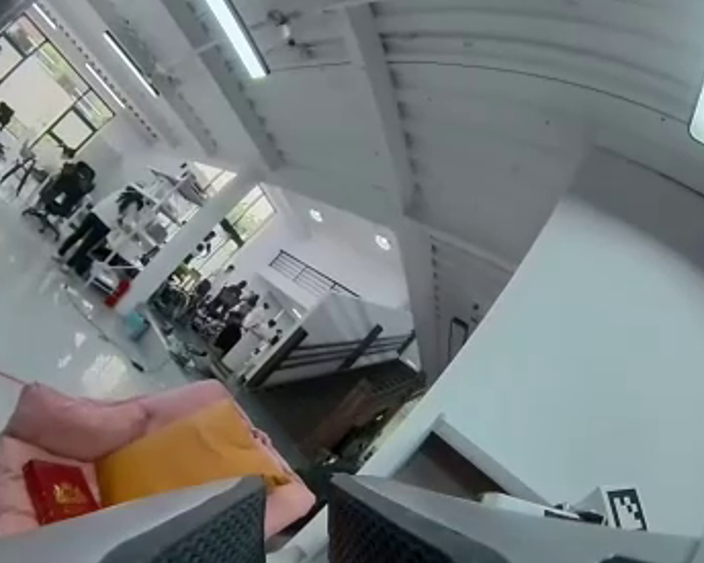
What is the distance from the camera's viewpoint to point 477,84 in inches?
64.48

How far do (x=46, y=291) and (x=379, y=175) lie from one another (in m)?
3.324

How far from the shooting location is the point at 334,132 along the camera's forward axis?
2804 millimetres

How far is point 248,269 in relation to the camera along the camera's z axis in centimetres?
497.3

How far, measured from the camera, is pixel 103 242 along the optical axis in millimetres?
3254

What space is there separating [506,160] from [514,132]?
0.703 ft

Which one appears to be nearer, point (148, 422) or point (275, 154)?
point (148, 422)

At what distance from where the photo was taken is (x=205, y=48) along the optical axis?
242.9cm

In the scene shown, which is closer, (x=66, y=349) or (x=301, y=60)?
(x=66, y=349)

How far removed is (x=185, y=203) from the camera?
4.032 m

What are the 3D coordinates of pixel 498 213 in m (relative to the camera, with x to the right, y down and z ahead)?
(1.083, -0.512, 2.271)

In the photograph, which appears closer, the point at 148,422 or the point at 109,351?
the point at 148,422

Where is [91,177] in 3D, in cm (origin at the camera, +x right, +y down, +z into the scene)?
(-343.8, -156.7, 330.9)

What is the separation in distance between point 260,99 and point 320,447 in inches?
174.04

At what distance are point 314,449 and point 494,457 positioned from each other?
3713mm

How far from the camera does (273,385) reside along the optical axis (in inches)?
183.73

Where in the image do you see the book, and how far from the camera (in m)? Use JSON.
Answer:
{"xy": [60, 494], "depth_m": 0.437}

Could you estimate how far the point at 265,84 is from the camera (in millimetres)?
2819
